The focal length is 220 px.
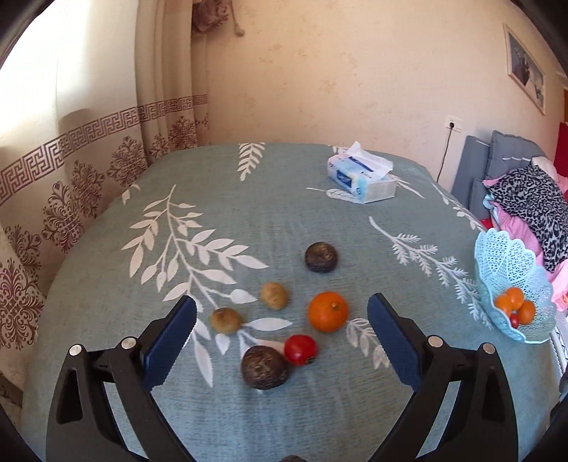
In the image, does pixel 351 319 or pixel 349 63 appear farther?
pixel 349 63

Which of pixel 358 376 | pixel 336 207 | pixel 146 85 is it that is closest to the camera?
pixel 358 376

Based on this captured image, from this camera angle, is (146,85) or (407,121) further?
(407,121)

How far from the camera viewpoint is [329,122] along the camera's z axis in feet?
3.394

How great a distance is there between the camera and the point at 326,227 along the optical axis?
31.9 centimetres

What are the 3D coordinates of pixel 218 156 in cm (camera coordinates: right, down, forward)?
(-15.2, -18.7, 48.8)

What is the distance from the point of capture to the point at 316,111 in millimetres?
1000

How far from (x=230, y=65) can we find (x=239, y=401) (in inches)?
47.50

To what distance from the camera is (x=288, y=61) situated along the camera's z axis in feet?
2.724

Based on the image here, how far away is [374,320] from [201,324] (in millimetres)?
165

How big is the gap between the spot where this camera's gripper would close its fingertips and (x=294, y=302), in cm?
10.0

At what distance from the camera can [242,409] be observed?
132 mm

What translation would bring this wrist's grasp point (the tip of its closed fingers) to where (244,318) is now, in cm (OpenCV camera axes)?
(-3.7, 4.9, 7.4)

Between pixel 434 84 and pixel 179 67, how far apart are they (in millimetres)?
1365

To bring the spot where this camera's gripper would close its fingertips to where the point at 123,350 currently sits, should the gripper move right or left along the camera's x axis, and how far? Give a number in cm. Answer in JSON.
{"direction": "left", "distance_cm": 5.7}

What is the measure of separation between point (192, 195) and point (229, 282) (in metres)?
0.210

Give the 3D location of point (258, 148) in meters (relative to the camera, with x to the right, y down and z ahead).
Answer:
(-0.058, -0.213, 0.511)

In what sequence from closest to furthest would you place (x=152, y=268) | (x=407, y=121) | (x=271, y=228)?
(x=152, y=268)
(x=271, y=228)
(x=407, y=121)

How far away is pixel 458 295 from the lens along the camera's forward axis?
219 millimetres

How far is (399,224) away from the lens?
33.4 cm

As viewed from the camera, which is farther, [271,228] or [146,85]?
[146,85]

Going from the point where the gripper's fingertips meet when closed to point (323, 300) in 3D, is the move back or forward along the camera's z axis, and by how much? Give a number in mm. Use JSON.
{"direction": "forward", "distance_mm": 61}

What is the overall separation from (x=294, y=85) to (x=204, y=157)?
29.36 inches

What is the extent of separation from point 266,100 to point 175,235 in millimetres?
951

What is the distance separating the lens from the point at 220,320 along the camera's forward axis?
180 millimetres

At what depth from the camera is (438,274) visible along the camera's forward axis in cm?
25.0

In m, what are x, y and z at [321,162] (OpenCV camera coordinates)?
(0.094, -0.170, 0.491)
